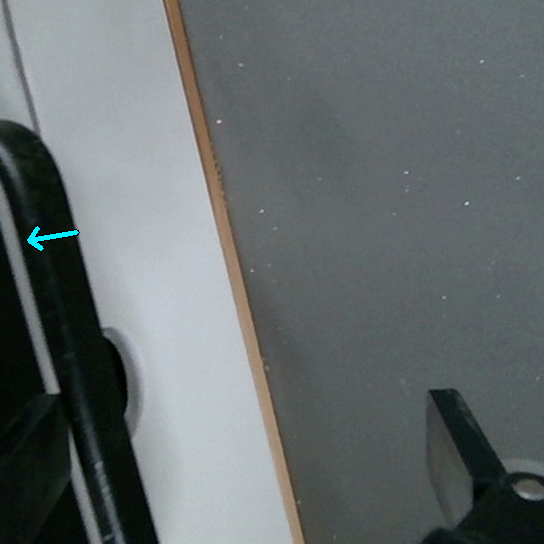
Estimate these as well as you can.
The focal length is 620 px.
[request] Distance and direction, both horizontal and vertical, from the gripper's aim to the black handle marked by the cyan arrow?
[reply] Left 4.8 cm, then up 5.5 cm.
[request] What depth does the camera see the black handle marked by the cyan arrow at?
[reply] Roughly 13.8 cm.
